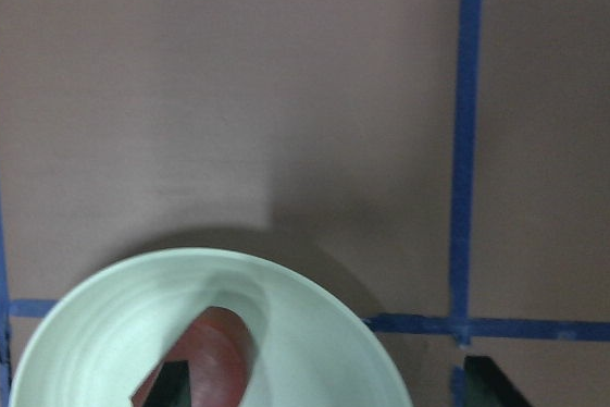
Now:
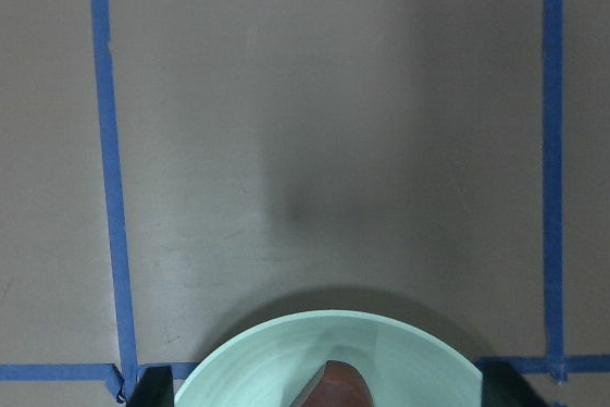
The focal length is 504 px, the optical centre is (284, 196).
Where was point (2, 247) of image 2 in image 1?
out of view
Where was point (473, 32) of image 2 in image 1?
[385, 53]
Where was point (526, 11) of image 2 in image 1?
[440, 36]
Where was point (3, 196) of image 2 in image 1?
out of view
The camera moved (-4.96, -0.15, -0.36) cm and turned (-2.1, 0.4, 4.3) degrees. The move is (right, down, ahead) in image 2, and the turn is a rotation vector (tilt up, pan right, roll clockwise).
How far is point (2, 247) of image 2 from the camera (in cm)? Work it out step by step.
In image 1: out of view, so can't triangulate
Estimated depth ~ 27.1 cm
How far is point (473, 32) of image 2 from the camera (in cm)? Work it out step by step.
In image 1: (385, 53)
Lens distortion: small
With the camera's turn undone = (385, 53) rotated by (2.1, -0.4, -4.3) degrees = (371, 26)
Shift in x = 371 - 473 = -102 px
Pixels from centre = 371 - 284 = 87 px
Depth = (focal length * move right - pixels from centre * move ahead) / shift = (504 * (-4.96) - 87 * (-0.36)) / (-102) = (-2499.84 - (-31.32)) / (-102) = -2468.52 / (-102) = 24.2 cm
